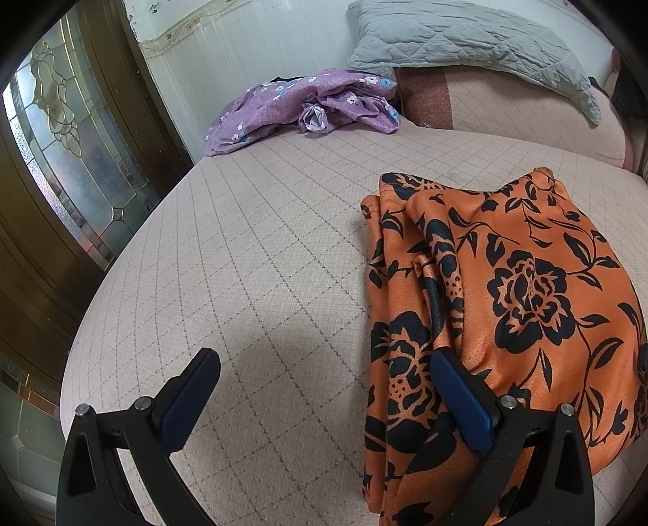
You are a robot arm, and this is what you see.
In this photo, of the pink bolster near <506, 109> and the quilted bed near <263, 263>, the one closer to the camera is the quilted bed.
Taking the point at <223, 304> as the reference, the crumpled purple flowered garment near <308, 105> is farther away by 0.187m.
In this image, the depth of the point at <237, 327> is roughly 0.205m.
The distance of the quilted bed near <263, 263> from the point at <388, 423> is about 0.191m.
